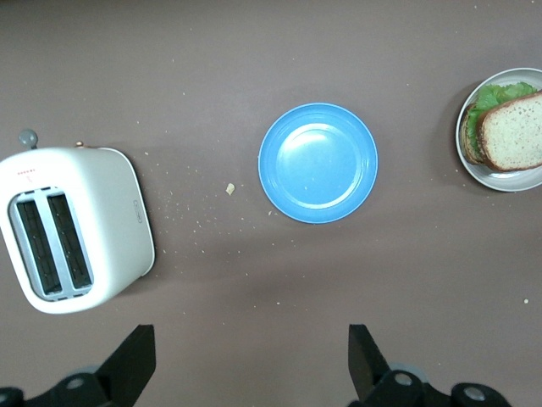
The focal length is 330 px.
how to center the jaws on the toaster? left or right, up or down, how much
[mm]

left by 250; up by 19

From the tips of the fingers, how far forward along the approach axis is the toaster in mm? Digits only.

262

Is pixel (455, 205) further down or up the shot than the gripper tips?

up

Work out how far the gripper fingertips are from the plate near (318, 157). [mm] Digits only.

430

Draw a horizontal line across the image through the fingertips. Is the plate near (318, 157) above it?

yes

